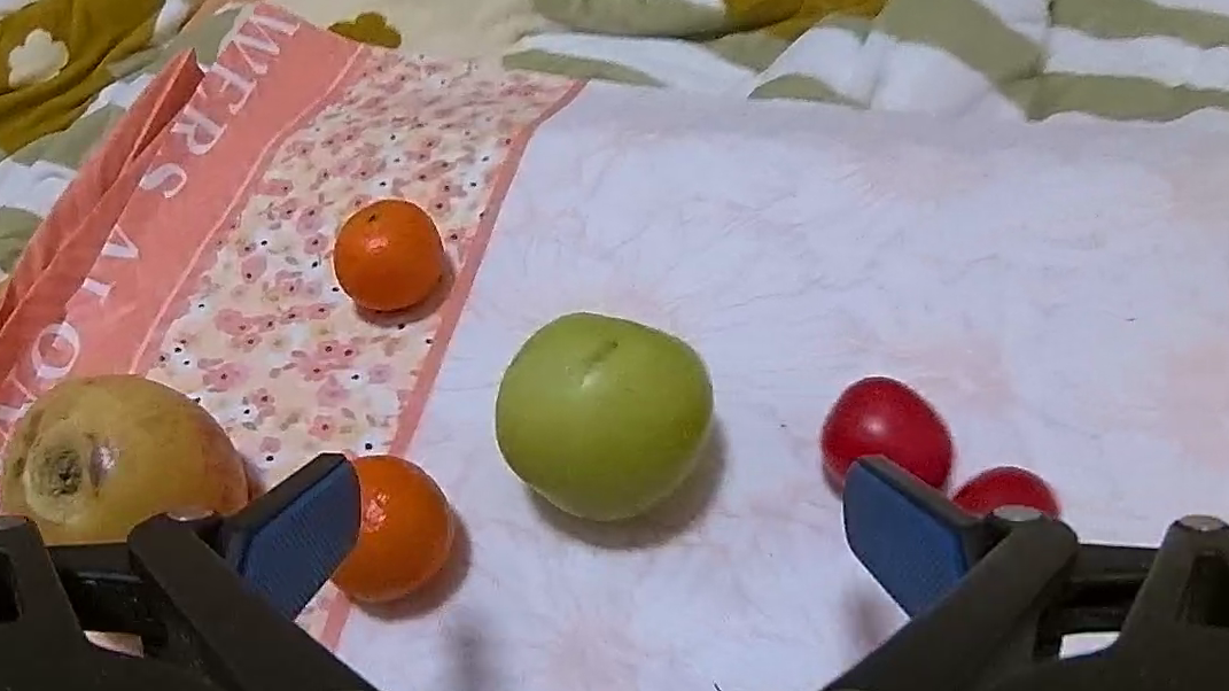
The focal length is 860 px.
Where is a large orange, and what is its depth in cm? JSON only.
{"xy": [409, 528], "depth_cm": 19.6}
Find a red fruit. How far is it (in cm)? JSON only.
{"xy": [880, 419], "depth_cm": 19.9}
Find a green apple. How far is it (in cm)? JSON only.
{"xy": [599, 404], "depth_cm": 19.2}
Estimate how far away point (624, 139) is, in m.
0.314
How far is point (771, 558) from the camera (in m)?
0.203
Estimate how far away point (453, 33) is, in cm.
68.1
